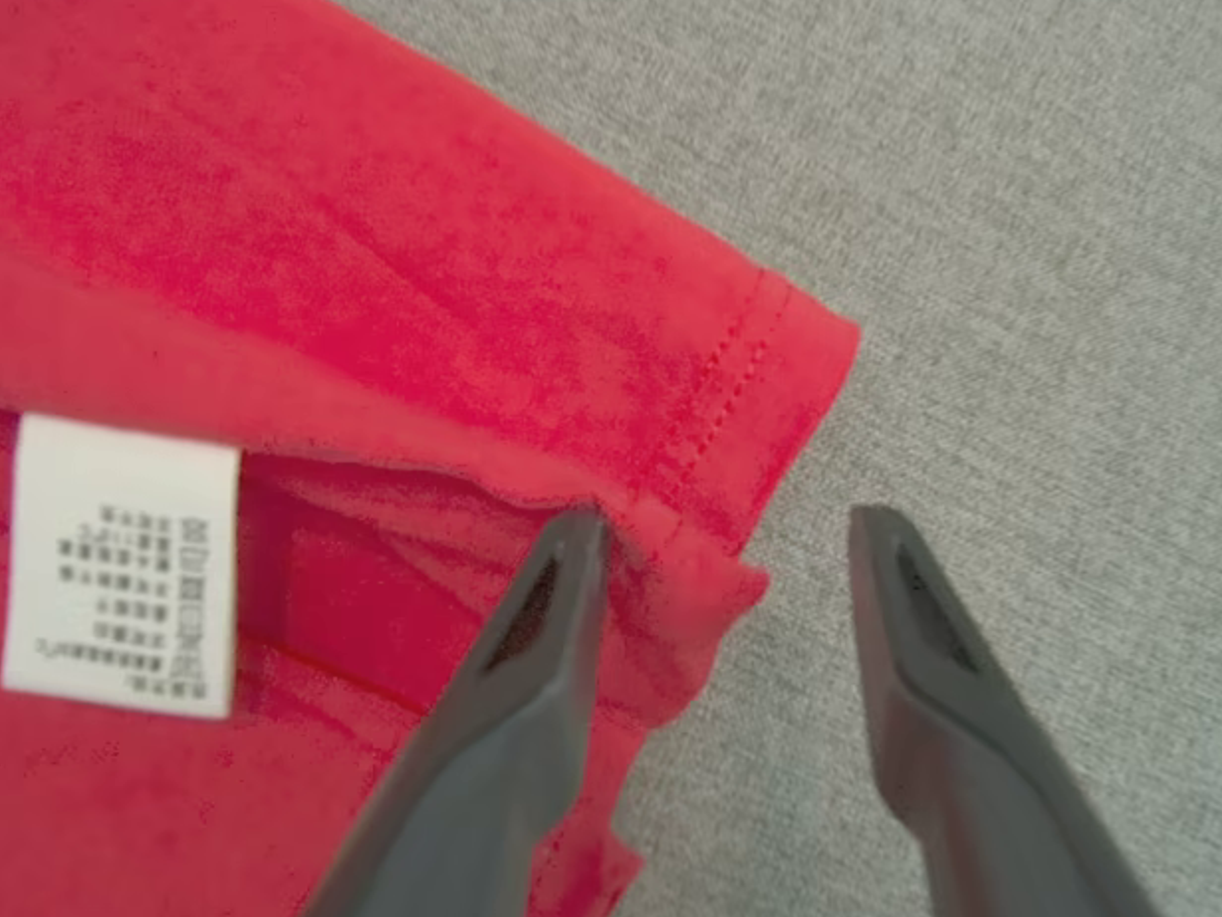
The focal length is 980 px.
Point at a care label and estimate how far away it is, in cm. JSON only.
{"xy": [118, 560], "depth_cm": 12.3}
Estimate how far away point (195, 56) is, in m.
0.138
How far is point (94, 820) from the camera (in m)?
0.127
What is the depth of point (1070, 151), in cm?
17.2
